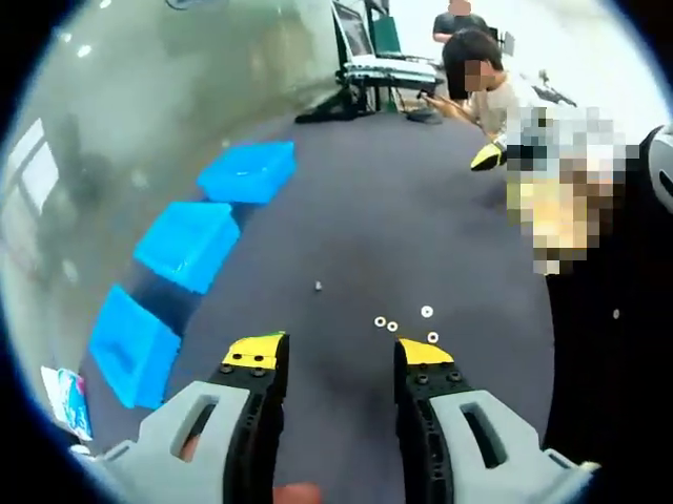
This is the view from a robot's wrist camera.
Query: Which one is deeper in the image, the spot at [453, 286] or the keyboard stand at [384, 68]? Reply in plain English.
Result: The keyboard stand at [384, 68] sits farther back.
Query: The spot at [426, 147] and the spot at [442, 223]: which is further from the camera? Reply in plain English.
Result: Looks like the spot at [426, 147].
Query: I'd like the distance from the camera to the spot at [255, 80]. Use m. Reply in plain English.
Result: 0.539 m or so.
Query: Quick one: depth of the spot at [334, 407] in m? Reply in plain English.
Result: Somewhere near 0.151 m.
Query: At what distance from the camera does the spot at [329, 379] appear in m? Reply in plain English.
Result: Somewhere near 0.169 m.
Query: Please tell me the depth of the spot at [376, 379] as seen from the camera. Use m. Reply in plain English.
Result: It's about 0.164 m away.
